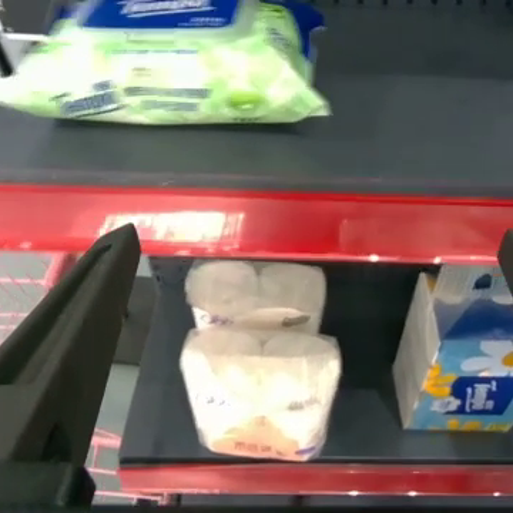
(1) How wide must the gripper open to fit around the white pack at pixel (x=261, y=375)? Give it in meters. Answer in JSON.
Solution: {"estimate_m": 0.150}
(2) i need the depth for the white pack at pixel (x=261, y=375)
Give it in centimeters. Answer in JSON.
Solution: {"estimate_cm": 46.9}
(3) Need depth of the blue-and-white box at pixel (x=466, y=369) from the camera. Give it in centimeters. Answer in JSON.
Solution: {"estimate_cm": 48.6}
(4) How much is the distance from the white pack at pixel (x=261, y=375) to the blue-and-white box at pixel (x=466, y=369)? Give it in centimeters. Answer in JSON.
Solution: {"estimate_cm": 21.5}
